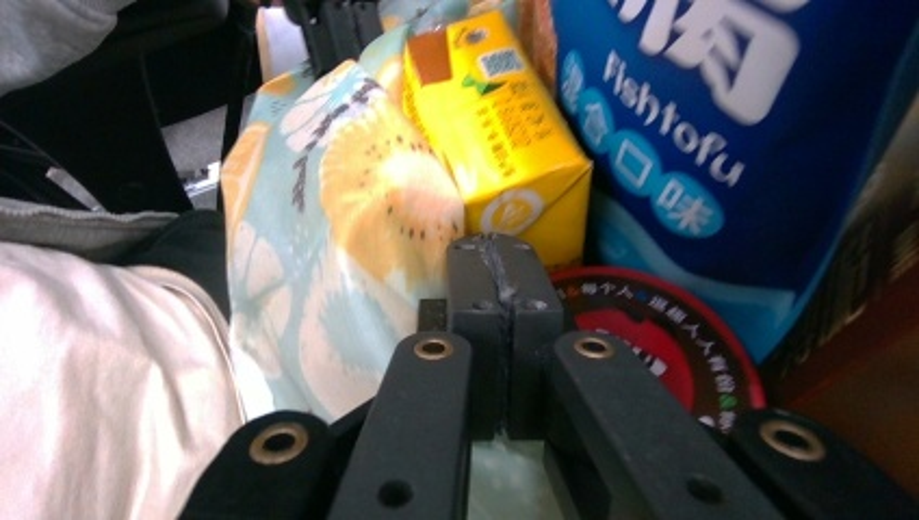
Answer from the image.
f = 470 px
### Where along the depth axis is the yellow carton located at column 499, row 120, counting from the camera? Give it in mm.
roughly 107 mm

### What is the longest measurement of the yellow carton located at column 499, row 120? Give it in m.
roughly 0.073 m

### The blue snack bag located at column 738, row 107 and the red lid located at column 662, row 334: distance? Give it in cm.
roughly 5.2 cm

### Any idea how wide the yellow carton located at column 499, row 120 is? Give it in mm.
roughly 28 mm

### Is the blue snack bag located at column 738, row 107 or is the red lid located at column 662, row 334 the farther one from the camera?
the red lid

